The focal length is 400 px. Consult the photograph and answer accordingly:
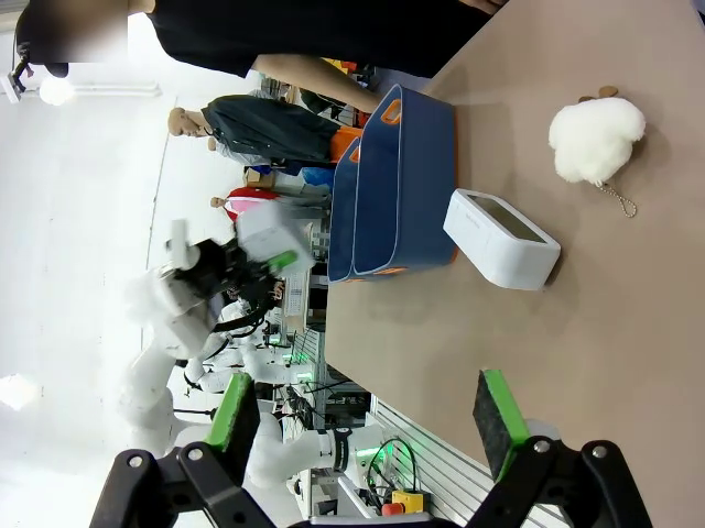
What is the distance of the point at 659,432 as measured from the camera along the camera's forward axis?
212mm

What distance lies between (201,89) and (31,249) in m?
2.783

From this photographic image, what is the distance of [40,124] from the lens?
3.526 m

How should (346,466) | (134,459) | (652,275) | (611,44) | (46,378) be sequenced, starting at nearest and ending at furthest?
(134,459)
(652,275)
(611,44)
(346,466)
(46,378)

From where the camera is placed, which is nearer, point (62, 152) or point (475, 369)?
point (475, 369)

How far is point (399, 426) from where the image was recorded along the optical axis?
3.326ft

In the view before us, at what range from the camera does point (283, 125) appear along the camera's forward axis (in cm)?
223.3

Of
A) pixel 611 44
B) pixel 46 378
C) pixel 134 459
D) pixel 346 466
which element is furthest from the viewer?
pixel 46 378

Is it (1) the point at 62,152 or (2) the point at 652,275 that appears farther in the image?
(1) the point at 62,152

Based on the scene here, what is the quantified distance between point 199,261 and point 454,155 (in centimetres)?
41.5

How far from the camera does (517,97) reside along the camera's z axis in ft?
1.373

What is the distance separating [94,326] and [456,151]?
454.9 centimetres

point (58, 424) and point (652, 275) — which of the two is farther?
point (58, 424)

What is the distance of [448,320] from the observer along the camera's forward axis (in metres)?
0.547

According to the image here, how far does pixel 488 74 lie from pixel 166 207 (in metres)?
4.349

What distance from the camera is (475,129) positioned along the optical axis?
0.510 metres

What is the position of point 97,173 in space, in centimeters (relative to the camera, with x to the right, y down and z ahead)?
(-294.3, -113.3, 383.4)

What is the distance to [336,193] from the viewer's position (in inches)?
35.39

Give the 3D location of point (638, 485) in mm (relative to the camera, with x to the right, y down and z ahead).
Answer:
(217, 163, 216)

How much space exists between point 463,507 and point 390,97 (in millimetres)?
755

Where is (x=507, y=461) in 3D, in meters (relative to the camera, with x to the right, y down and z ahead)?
(0.047, 0.058, 0.106)

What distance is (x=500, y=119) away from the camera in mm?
452

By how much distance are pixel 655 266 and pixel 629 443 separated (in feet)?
0.453
